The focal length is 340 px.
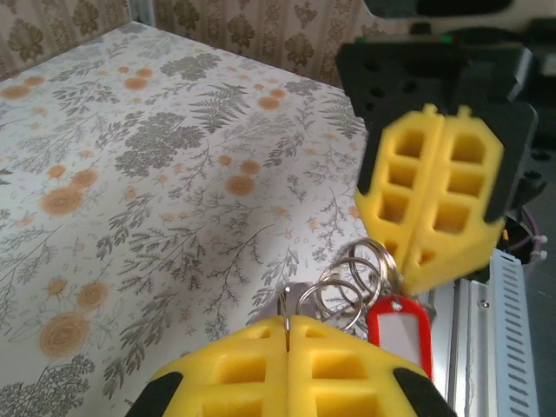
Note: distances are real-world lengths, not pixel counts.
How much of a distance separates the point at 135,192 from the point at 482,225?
41.7 cm

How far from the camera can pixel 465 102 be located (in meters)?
0.114

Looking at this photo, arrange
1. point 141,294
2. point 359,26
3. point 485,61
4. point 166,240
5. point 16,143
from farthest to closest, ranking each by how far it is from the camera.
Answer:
1. point 359,26
2. point 16,143
3. point 166,240
4. point 141,294
5. point 485,61

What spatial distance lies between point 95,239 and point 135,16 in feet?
2.176

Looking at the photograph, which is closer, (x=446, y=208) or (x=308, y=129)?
(x=446, y=208)

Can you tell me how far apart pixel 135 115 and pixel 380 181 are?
516mm

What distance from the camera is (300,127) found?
1.904ft

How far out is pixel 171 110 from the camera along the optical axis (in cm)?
56.3

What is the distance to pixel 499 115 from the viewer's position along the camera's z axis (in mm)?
109

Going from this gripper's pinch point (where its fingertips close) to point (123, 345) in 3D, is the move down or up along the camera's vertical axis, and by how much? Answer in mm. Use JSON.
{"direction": "down", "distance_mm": 93}

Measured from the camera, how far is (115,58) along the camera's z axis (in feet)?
2.125

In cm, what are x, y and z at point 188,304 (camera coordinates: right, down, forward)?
(-9.6, 9.9, 34.9)

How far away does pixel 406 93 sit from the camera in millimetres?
128

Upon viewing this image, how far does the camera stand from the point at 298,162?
1.708 feet

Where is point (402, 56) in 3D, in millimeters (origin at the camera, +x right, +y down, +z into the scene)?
(47, -59, 129)

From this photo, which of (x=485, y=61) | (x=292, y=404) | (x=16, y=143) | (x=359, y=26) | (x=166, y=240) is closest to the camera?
(x=292, y=404)

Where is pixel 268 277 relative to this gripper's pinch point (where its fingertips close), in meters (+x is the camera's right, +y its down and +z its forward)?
(-0.016, 0.043, 0.289)

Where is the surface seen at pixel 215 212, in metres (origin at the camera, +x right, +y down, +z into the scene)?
(-0.084, 0.004, 0.434)

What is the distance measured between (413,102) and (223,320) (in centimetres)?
28.8

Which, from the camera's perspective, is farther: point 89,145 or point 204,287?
point 89,145

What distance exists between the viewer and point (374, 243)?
0.403 ft

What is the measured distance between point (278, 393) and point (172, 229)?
0.373 m

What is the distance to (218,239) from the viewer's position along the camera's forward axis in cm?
40.8

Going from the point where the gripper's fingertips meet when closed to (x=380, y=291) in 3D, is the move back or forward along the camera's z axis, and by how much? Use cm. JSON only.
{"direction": "forward", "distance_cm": 3.0}

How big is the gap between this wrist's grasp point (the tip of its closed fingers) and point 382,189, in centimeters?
6.2

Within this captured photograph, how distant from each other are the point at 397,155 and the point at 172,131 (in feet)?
1.533

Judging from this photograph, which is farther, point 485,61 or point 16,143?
point 16,143
